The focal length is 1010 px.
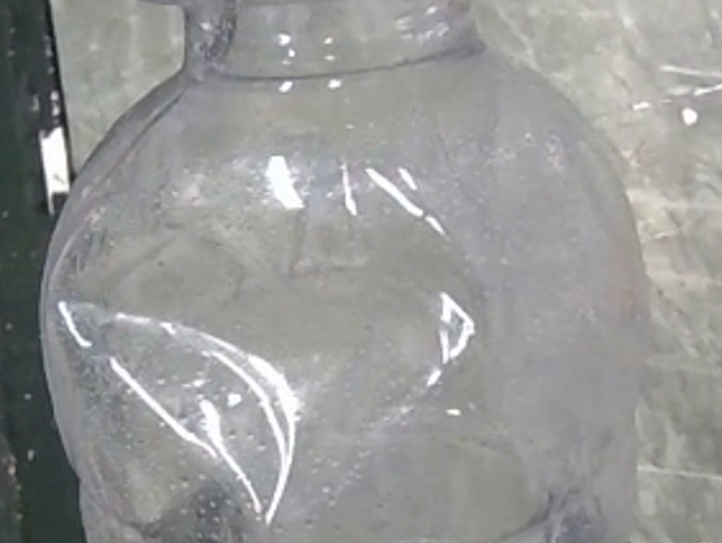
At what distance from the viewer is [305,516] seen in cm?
7.3

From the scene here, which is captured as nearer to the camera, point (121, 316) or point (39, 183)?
point (121, 316)

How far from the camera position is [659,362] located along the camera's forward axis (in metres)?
0.377

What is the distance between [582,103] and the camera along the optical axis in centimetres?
40.6

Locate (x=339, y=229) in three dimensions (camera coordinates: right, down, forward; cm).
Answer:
(-0.2, -0.3, 7.6)

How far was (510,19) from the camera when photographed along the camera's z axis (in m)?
0.421

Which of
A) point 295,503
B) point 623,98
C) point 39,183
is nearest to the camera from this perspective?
point 295,503

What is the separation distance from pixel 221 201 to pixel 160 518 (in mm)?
25

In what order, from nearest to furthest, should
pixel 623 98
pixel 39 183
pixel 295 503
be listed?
1. pixel 295 503
2. pixel 623 98
3. pixel 39 183

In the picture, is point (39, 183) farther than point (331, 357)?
Yes

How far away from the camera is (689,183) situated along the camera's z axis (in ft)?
1.280

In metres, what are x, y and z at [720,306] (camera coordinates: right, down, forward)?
(0.137, 0.013, 0.377)

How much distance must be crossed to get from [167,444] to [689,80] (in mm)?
365

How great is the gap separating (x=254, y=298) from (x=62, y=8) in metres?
0.427

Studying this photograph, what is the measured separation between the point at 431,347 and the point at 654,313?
0.327 m

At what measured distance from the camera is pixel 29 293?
437 millimetres

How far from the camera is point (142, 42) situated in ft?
1.494

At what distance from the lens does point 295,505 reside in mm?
73

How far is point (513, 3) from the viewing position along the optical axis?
423mm

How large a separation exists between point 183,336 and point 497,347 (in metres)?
0.024

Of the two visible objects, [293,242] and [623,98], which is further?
[623,98]

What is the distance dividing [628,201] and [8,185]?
0.863ft

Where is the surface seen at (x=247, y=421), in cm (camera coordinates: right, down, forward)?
(-0.8, 1.1, 7.4)
